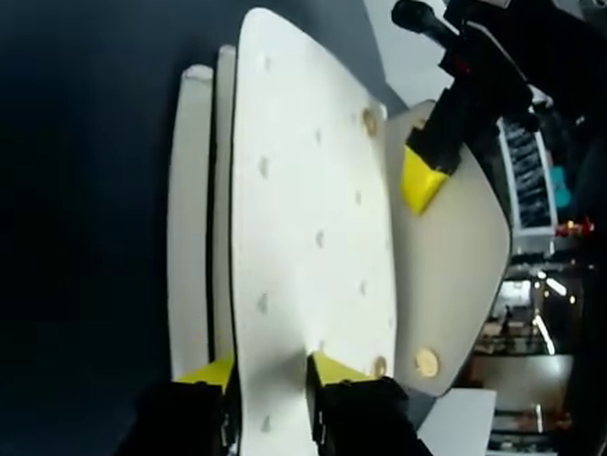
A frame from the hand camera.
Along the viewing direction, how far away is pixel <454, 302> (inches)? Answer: 5.9 inches
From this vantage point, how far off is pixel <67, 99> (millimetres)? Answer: 87 millimetres
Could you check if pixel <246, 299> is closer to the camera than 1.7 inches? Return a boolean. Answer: false
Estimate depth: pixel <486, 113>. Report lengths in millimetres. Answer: 136 millimetres
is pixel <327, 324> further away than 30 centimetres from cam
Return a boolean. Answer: false
